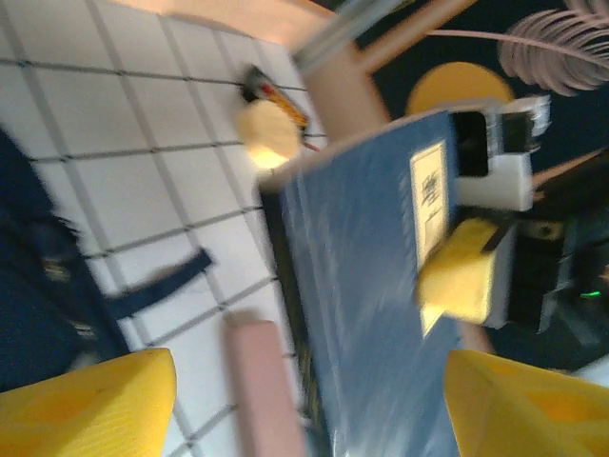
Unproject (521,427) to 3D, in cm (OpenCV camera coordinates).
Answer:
(3.8, 3.4, 6.5)

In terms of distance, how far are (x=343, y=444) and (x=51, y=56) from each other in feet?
1.479

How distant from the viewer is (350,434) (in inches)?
5.15

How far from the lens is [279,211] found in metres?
0.098

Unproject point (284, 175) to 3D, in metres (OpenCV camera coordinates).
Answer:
(-0.005, -0.015, 0.100)

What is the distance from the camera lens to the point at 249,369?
0.409 meters

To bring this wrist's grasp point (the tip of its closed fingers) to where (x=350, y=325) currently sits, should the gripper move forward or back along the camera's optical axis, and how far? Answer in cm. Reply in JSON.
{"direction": "forward", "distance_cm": 3.3}

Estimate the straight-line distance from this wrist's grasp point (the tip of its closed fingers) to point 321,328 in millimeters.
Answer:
21

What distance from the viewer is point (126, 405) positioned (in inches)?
2.68

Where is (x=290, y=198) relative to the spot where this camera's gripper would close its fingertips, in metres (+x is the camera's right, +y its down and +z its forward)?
(-0.005, -0.043, 0.005)

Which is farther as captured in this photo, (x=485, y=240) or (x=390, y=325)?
(x=485, y=240)

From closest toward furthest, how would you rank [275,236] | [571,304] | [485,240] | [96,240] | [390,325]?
[275,236] < [390,325] < [485,240] < [571,304] < [96,240]

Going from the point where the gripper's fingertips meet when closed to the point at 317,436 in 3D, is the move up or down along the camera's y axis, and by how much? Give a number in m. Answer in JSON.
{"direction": "down", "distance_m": 0.035}

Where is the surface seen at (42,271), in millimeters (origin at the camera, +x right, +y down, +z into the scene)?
(-198, 31, 283)

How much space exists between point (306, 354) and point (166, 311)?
12.35 inches

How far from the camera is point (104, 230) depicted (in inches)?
14.47

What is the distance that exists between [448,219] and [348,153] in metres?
0.099

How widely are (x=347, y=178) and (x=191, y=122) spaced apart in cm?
43.4

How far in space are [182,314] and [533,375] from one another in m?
0.374

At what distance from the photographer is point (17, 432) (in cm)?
5.8

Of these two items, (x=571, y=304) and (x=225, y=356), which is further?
(x=225, y=356)

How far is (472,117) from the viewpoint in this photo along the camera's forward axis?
20.7 cm

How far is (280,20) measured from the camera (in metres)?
0.661

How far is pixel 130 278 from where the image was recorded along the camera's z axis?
372 mm

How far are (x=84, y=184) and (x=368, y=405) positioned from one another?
0.348 metres

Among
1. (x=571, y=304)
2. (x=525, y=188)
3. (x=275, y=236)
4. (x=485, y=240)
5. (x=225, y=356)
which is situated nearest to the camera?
(x=275, y=236)

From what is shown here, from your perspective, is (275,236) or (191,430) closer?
(275,236)
